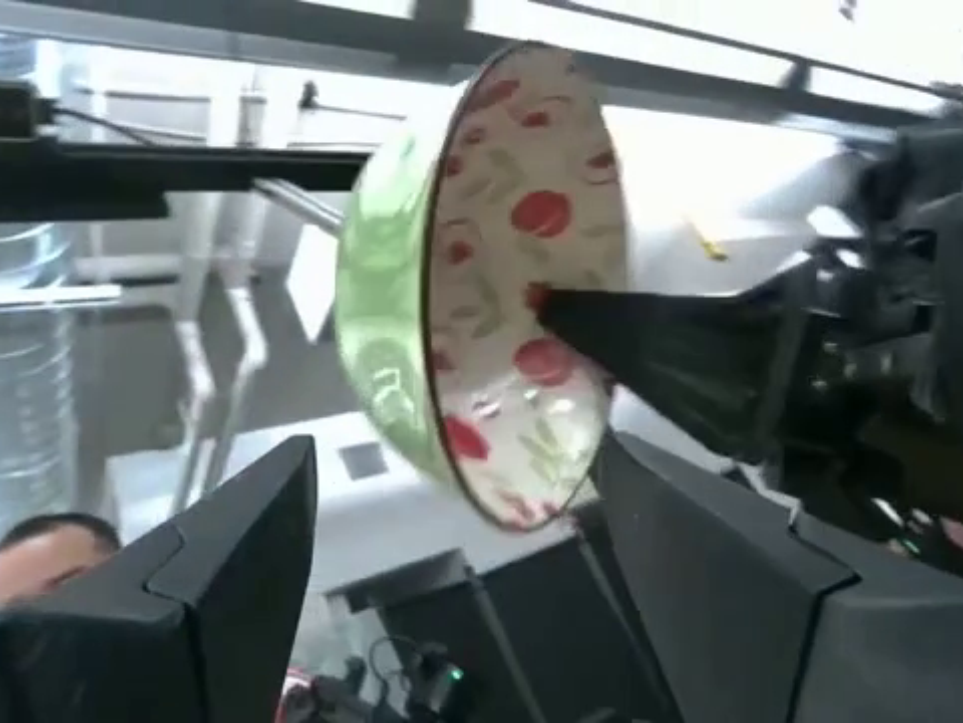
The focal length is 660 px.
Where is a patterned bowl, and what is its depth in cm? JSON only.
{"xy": [484, 219], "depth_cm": 20.5}
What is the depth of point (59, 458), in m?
2.696
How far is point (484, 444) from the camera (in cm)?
19.6
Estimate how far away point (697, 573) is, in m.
0.080
